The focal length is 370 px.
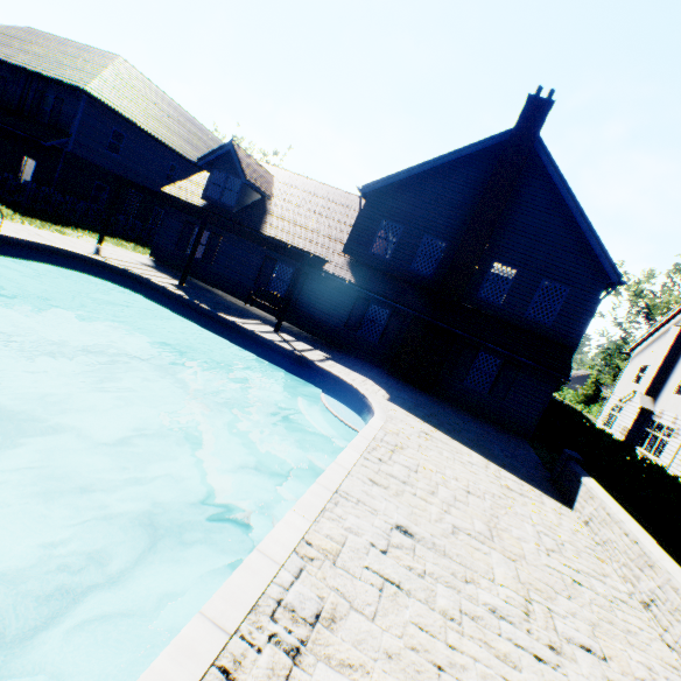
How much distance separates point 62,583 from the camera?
5.09 m

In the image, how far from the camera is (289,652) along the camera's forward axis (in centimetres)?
281

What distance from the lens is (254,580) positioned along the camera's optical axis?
324cm

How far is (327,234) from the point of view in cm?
1843

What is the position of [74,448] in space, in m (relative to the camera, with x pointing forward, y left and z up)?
(7.63, 5.42, -2.19)

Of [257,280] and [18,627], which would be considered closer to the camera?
[18,627]

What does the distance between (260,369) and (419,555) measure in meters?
9.04

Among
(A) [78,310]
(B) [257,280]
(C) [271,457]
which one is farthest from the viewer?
(B) [257,280]

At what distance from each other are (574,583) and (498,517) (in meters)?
1.38

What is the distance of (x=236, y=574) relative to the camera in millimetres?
3219

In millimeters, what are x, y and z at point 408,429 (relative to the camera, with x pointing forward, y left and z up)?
(9494, -1737, -2258)

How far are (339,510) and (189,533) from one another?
11.8ft

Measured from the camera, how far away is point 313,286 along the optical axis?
17.4 meters

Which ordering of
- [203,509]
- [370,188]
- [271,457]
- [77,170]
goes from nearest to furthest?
[203,509], [271,457], [370,188], [77,170]

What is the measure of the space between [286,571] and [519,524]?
5091 millimetres

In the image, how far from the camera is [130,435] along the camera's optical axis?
28.9 ft

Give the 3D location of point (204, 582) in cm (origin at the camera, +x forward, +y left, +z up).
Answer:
(598, 216, -385)

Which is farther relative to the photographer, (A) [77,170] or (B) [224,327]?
(A) [77,170]

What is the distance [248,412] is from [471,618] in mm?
8133

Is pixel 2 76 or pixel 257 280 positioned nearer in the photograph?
pixel 257 280

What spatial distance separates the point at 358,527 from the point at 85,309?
45.7ft

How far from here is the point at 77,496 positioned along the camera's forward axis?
21.5 feet

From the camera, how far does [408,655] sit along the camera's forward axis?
3.21m
